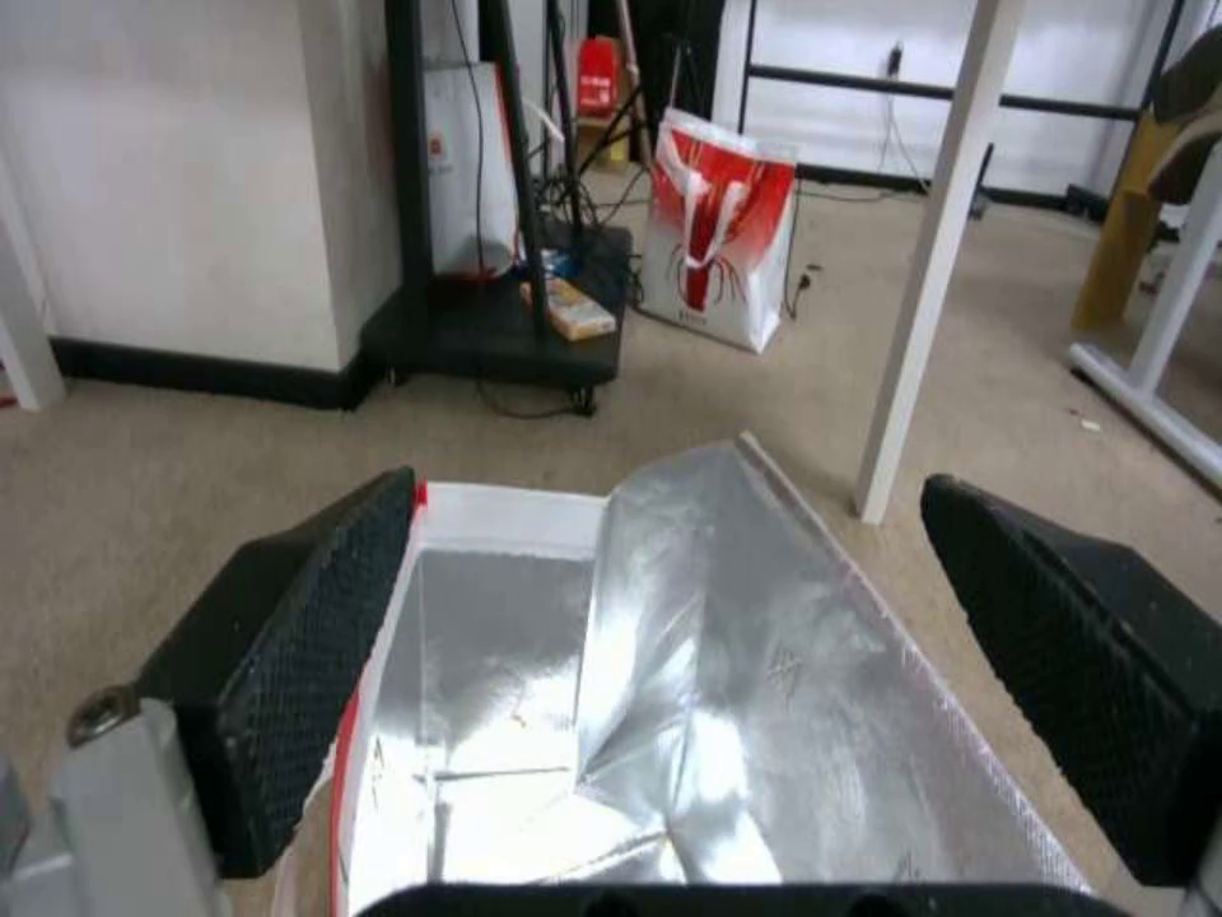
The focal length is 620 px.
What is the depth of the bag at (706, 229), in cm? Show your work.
Real size ≈ 27.8 cm
Edge pixels: (648, 223), (789, 239)
Apparent size = √((789 − 648)² + (239 − 223)²) = 142 px
Depth = focal length × real size ÷ apparent size = 620 × 27.8 ÷ 142 = 121.4 cm
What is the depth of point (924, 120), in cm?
257.3
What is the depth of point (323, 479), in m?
0.811
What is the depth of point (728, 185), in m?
1.150
